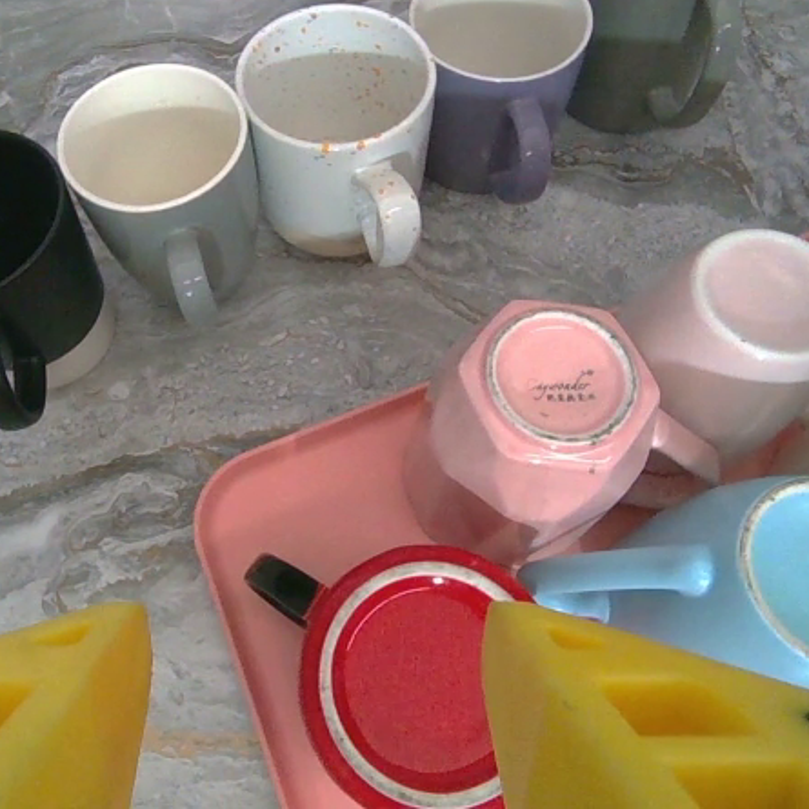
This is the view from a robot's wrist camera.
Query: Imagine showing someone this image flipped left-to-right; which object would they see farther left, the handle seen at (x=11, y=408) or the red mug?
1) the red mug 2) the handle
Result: 1) the red mug
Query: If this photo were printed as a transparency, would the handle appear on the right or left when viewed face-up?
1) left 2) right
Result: 1) left
